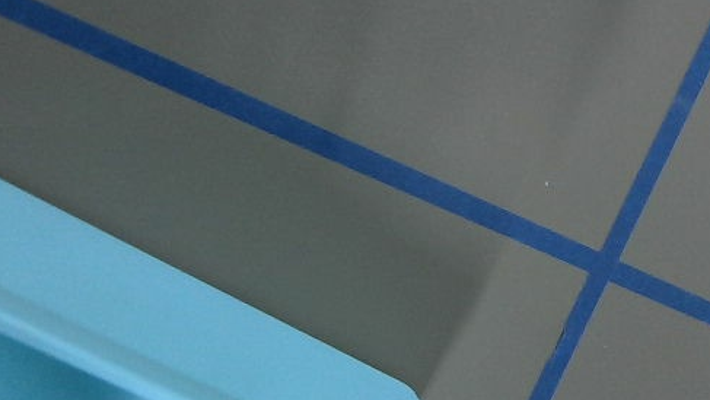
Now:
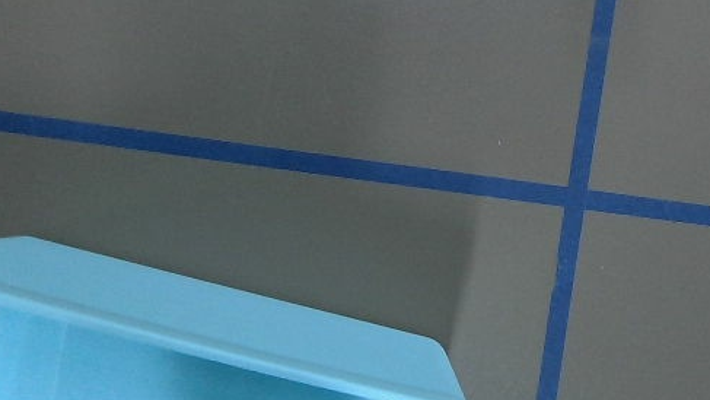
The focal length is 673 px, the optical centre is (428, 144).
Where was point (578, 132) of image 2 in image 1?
[629, 195]
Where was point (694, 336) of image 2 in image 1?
out of view
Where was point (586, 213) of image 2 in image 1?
[609, 286]
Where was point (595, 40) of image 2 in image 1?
[679, 101]
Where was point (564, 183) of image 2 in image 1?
[598, 246]
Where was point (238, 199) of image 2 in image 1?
[219, 163]
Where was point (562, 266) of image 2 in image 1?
[566, 335]
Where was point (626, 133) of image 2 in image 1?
[675, 211]
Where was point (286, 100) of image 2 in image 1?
[318, 59]
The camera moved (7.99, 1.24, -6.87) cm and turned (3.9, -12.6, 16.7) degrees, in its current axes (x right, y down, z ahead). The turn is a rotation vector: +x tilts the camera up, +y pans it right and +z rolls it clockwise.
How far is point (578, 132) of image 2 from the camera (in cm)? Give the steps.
Match in image 1: (629, 195)
Lens distortion: small
Without the rotation = (629, 195) rotated by (-3.9, 12.6, -16.7) degrees = (818, 159)
Shift in x = 818 − 578 = 240 px
Pixels from centre = 818 − 428 = 390 px
Depth = (focal length × move right − pixels from centre × move ahead) / shift = (673 × 7.99 − 390 × (-6.87)) / 240 = (5377.27 − (-2679.3)) / 240 = 8056.57 / 240 = 33.6 cm
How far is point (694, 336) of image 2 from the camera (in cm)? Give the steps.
Match in image 1: out of view, so can't triangulate
Estimated depth ≈ 33.9 cm
